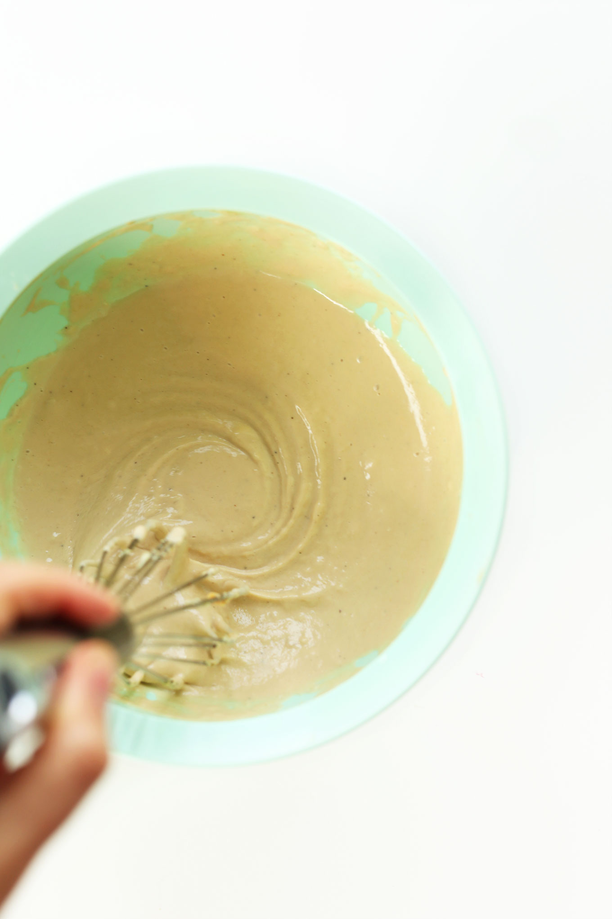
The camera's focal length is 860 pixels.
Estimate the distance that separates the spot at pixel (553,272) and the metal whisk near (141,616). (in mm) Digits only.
227
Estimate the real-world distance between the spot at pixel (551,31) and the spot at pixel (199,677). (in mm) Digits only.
308
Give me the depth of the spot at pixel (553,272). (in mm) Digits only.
363
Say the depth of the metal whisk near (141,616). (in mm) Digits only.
362
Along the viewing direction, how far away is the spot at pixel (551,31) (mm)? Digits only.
360
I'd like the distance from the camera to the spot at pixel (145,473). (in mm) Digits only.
383
